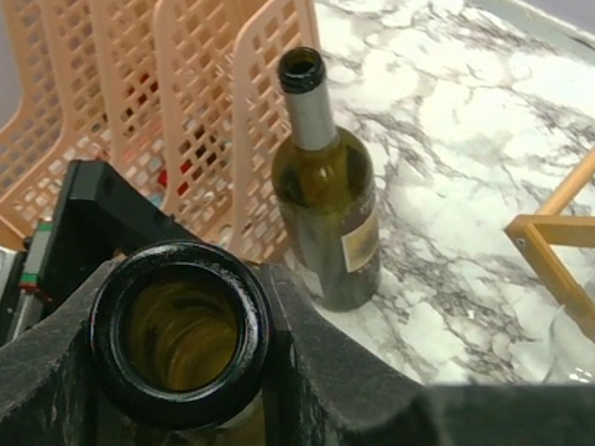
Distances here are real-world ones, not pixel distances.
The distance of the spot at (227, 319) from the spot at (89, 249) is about 16.7 centimeters.
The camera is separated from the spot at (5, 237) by 62.3 centimeters.
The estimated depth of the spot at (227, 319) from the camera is 11.7 centimeters.
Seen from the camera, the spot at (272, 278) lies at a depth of 13.0 centimeters.
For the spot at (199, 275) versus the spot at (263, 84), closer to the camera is the spot at (199, 275).
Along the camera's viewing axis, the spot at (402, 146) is 69.3 centimeters out.
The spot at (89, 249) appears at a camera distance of 26.5 centimeters.
